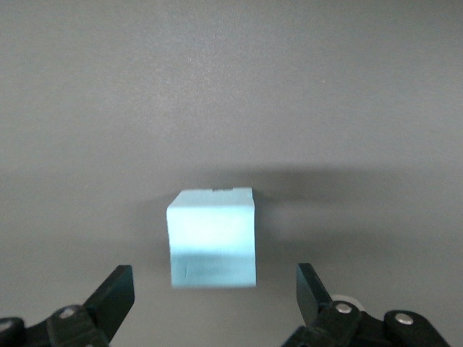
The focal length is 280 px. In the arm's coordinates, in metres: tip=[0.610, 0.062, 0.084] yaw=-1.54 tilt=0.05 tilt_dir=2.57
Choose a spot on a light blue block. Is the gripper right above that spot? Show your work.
Light blue block: at (210, 222)
Where the gripper would land: (219, 262)
Error right in the picture ~ -0.005 m
Error up in the picture ~ 0.028 m
Picture right, in the arm's axes = (cos(yaw), sin(yaw)) = (cos(-1.54), sin(-1.54)) = (0.031, -1.000)
Picture up, in the arm's axes = (-sin(yaw), cos(yaw)) = (1.000, 0.031)
Move = error right * picture right + error up * picture up = -0.005 * (0.031, -1.000) + 0.028 * (1.000, 0.031) = (0.028, 0.006) m
New position = tip + move = (0.610, 0.062) + (0.028, 0.006) = (0.638, 0.068) m
Distance to move = sqrt(0.028**2 + 0.006**2) = 0.029 m
Lined up (within 0.02 m)? 0.029 >= 0.02, so no
